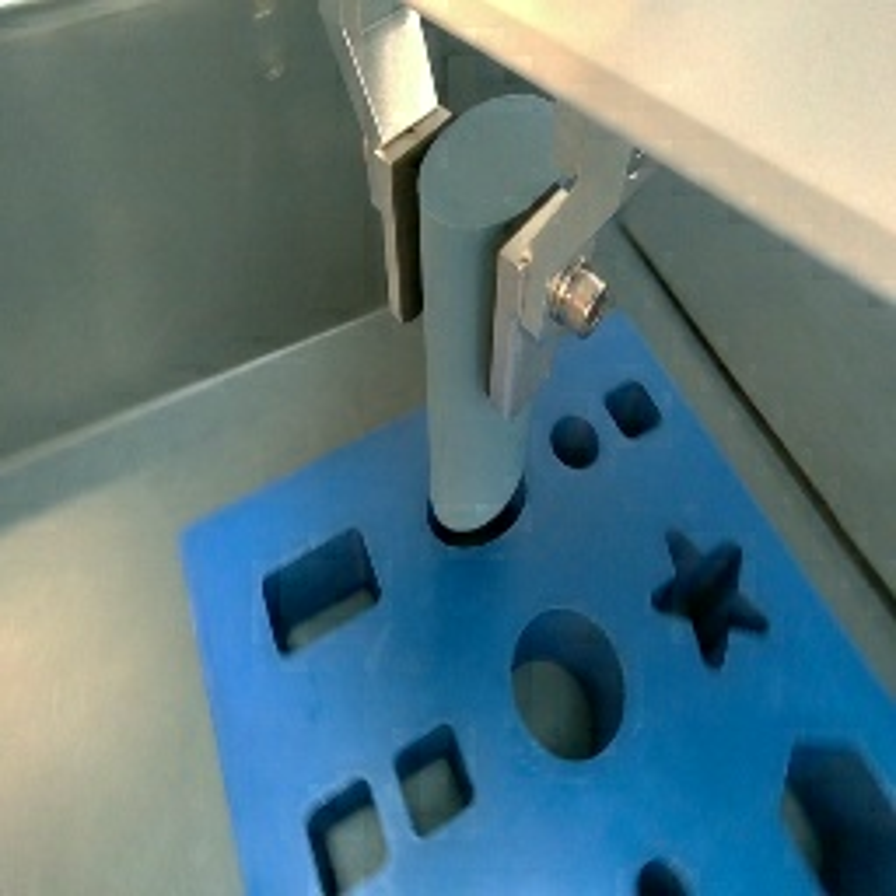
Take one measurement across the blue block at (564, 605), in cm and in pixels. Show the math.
True size ≈ 24.9 cm
Opposite edges: (194, 605), (820, 605)
Apparent size = 820 - 194 = 626 px
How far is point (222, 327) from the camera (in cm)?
31.2
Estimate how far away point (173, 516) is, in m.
0.28
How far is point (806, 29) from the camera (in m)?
0.06
